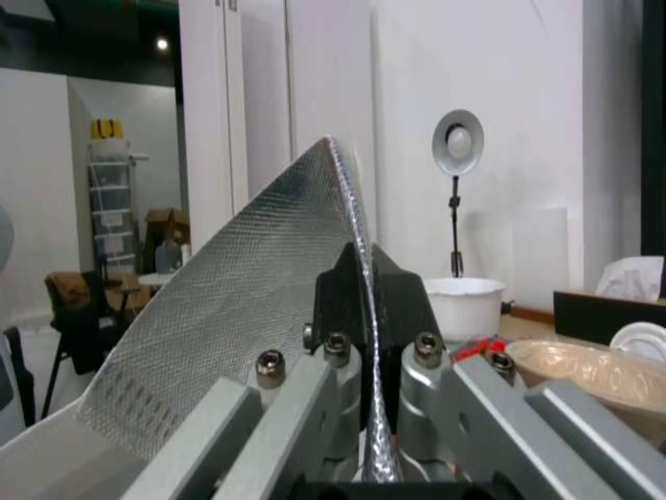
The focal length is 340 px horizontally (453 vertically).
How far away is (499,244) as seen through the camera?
3.430ft

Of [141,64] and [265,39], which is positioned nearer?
[265,39]

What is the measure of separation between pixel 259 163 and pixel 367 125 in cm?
52.7

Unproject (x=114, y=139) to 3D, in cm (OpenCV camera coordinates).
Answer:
(-227.2, -87.2, 341.8)

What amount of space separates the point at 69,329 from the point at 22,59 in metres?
3.76

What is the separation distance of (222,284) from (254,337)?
27 mm

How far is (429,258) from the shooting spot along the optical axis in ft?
4.37

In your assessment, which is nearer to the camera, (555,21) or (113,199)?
(555,21)

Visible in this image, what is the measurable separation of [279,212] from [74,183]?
364.4 cm

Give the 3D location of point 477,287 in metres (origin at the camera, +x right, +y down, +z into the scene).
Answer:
(0.375, 0.067, 0.896)

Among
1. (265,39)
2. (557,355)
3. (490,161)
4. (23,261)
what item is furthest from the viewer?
(23,261)

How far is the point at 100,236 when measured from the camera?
3340 mm

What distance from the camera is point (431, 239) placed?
1.31 meters

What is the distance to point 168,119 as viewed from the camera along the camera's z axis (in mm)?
5005

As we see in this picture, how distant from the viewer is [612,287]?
2.395 ft

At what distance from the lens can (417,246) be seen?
139.1 cm

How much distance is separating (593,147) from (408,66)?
0.74 m

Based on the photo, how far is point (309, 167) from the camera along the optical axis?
0.16m

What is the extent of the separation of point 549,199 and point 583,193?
82mm

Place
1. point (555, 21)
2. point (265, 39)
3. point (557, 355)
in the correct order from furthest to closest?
point (265, 39) > point (555, 21) > point (557, 355)

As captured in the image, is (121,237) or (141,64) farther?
(141,64)

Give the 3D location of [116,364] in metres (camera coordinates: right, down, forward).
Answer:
(-0.111, 0.042, 0.169)

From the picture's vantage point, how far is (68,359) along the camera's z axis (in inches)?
84.96
